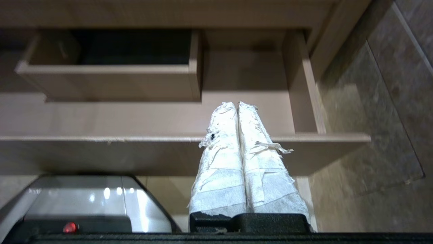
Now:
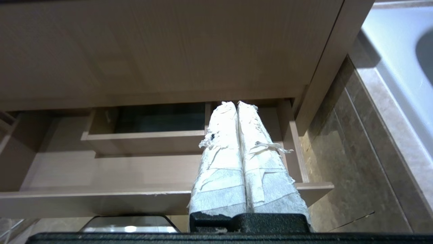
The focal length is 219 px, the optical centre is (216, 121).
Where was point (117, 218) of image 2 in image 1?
[71, 178]
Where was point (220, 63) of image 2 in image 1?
out of view
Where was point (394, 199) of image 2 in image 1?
out of view
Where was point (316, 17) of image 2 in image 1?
out of view
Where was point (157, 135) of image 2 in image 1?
[124, 70]
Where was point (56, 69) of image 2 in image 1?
out of view
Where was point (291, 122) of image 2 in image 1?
[304, 61]
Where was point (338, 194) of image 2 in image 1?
[357, 156]
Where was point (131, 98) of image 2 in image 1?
[84, 11]
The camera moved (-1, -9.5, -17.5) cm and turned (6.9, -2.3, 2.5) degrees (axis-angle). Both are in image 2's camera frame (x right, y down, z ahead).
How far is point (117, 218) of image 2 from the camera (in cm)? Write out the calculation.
Match in image 1: (71, 178)
Lens distortion: small
With the camera's turn undone = (71, 178) rotated by (-6.9, 2.3, -2.5) degrees = (81, 212)
Shift in x = 81 - 117 = -36 px
Pixels from centre = 81 - 216 = -135 px
Depth = (focal length × move right - pixels from centre × move ahead) / shift = (219 × (-1) - (-135) × (-17.5)) / (-36) = (-219 - 2362.5) / (-36) = -2581.5 / (-36) = 71.7 cm
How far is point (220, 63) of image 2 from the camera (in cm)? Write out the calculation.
Match in image 1: out of view, so can't triangulate
Estimated depth ≈ 56.8 cm
